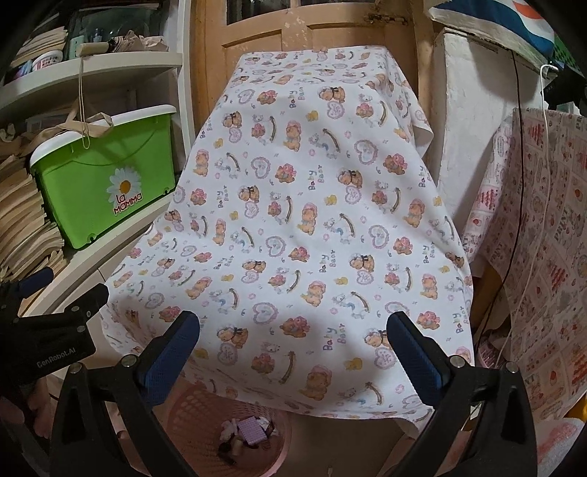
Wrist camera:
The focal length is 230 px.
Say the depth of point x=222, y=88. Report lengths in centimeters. ~64.1 centimeters
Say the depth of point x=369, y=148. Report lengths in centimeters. ~28.5 centimeters
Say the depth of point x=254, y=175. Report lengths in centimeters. ~35.6 centimeters
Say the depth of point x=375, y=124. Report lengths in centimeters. ~26.7 centimeters
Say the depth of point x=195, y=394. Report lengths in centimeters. ~35.2 centimeters
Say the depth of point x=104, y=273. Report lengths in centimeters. ~38.9 centimeters
